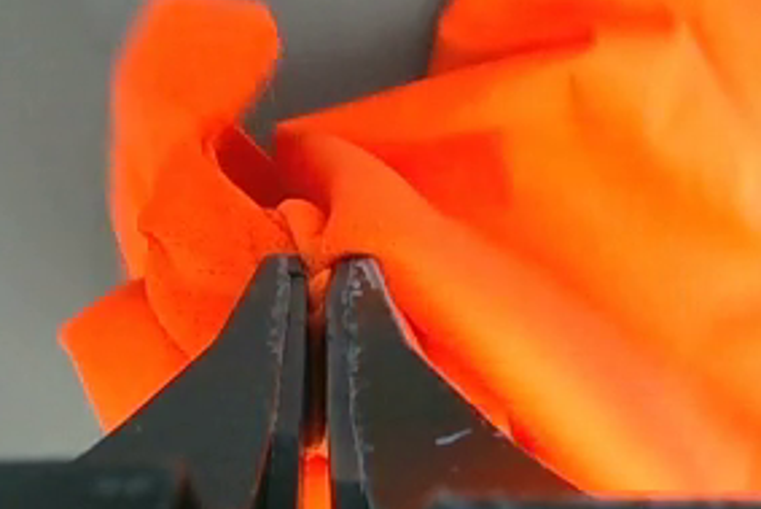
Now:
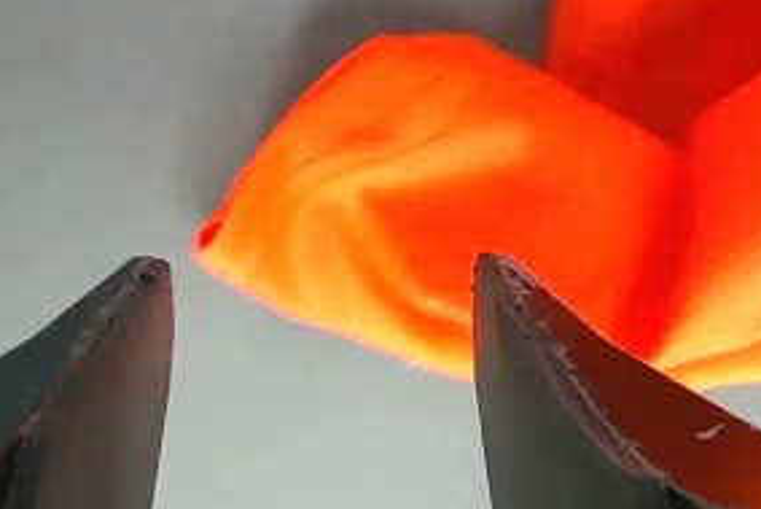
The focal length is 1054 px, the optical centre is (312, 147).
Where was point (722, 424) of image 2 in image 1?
on the gripper
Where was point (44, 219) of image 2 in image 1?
out of view
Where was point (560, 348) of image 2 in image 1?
on the gripper
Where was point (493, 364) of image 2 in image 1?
on the gripper
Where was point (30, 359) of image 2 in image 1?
on the gripper
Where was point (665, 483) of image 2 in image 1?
on the gripper
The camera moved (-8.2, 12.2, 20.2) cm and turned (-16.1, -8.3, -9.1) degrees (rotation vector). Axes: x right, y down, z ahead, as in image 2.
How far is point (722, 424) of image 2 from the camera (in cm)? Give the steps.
Same point in image 1: it moves with the camera, so can't triangulate
Estimated depth ≈ 8.6 cm
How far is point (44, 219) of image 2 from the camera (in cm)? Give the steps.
Same point in image 1: out of view, so can't triangulate
Estimated depth ≈ 19.2 cm
